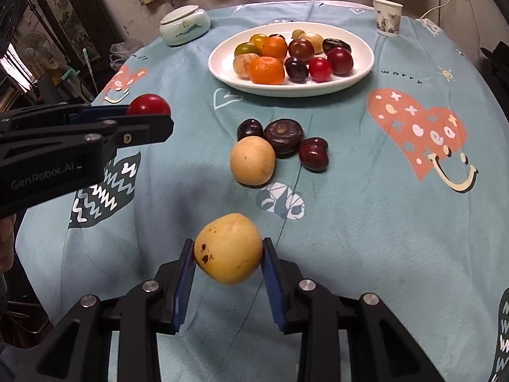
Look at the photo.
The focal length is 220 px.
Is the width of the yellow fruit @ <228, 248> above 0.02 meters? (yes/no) yes
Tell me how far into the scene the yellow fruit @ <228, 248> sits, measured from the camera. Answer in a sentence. The distance between the lens and the yellow fruit @ <228, 248> is 0.10 meters.
